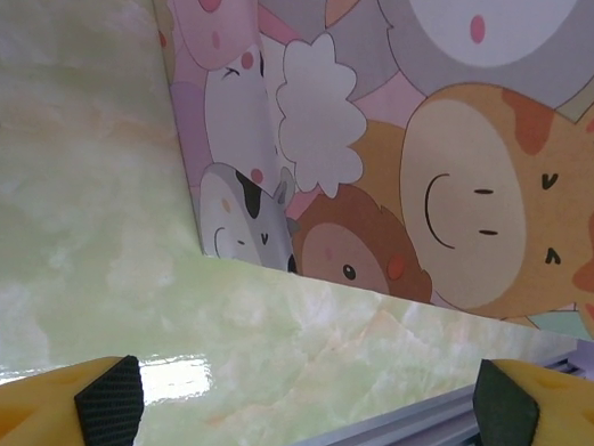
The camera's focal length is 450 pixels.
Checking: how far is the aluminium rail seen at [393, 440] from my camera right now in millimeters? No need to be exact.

Looks like 337 mm.

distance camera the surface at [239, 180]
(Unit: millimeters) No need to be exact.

I'd estimate 168 mm.

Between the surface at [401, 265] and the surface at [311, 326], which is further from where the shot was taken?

I think the surface at [311, 326].

